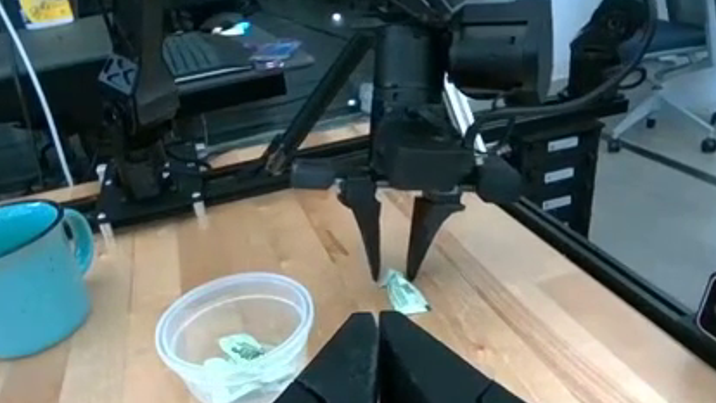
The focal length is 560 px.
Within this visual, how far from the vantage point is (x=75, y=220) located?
508mm

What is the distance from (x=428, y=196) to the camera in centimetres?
46.3

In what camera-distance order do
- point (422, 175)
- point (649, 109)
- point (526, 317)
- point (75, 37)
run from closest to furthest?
point (422, 175) < point (526, 317) < point (75, 37) < point (649, 109)

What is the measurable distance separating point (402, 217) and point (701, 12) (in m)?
2.526

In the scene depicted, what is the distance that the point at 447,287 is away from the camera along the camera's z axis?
18.47 inches

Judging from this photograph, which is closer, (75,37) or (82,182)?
(82,182)

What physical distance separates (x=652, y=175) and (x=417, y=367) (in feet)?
8.732

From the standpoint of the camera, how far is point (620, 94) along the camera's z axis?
0.783 m

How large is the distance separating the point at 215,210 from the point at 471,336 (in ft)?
1.177

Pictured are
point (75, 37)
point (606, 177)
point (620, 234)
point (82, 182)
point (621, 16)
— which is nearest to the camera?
point (621, 16)

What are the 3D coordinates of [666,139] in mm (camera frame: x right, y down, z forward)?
(1464, -290, 2764)

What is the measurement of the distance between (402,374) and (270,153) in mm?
606

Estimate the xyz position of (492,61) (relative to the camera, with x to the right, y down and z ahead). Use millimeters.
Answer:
(91, -95, 395)

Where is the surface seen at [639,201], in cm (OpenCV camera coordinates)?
(109.3, 0.5, 224.6)

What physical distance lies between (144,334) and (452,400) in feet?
1.418

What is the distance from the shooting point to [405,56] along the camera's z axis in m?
0.423

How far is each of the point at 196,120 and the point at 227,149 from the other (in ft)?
0.835

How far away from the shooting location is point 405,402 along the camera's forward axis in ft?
0.264

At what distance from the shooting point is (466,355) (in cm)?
39.3

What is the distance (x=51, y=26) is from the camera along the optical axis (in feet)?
3.767

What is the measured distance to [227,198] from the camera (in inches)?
26.11

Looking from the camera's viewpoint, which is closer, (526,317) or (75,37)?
(526,317)

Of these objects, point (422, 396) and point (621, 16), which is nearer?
point (422, 396)
